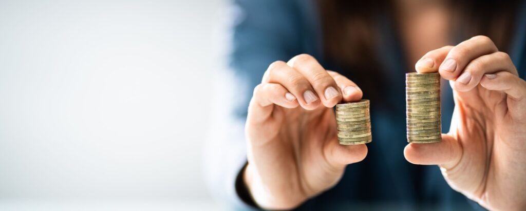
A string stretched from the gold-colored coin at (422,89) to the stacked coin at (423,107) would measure 13 millimeters.
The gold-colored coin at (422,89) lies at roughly 442 millimeters from the camera.
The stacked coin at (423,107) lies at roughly 447 millimeters from the camera.
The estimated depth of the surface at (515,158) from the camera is 467 millimeters.
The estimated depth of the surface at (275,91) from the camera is 452 millimeters.
